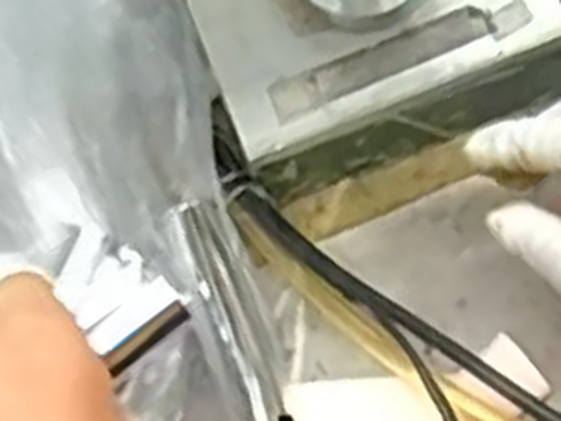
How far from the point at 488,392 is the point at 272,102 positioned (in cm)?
12.3

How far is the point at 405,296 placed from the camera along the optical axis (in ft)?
1.434

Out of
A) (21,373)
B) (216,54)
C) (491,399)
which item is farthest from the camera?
(216,54)

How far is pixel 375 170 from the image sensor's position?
0.458m

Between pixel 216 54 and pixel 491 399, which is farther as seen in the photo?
pixel 216 54

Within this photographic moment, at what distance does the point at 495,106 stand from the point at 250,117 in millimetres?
96

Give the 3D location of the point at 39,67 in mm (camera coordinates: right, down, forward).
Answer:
(-81, -49, 432)

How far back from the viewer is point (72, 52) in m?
0.443

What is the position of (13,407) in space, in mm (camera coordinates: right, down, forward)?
(-65, 49, 323)

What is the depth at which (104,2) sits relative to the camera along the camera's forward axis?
0.457 metres

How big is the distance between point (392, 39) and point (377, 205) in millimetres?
66

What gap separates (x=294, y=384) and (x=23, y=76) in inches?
5.47

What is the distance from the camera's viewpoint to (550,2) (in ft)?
1.361

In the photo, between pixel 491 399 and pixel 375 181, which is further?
pixel 375 181

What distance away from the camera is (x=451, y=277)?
1.434 ft

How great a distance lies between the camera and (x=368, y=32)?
42.3 cm

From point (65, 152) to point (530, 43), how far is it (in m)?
0.162

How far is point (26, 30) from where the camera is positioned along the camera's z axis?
43.2cm

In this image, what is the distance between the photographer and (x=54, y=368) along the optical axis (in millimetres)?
335

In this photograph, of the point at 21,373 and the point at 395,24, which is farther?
the point at 395,24

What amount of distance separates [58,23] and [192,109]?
0.179 feet

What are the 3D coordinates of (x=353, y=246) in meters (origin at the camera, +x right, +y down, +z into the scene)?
(0.027, 0.013, 0.447)

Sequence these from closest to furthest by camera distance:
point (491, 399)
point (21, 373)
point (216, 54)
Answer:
point (21, 373) < point (491, 399) < point (216, 54)
